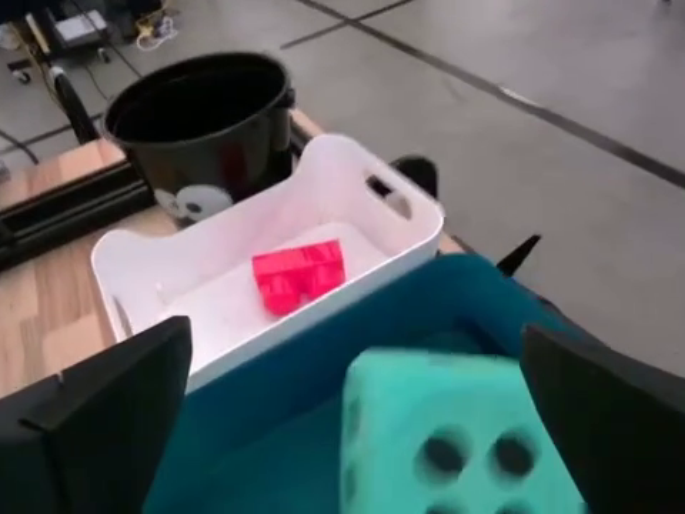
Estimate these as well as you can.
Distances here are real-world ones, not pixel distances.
Operator: Distance, the point at [123, 301] to the point at [624, 303]? Round it.
Robot: 143 cm
Operator: How far away from the viewer does the point at [26, 244] sit? Round it.
Robot: 41 cm
Operator: Is it the point at [480, 200] or the point at [291, 210] that's closer to the camera?
Robot: the point at [291, 210]
Operator: Say which is more distant from the camera: the point at [624, 303] or the point at [123, 301].
Robot: the point at [624, 303]
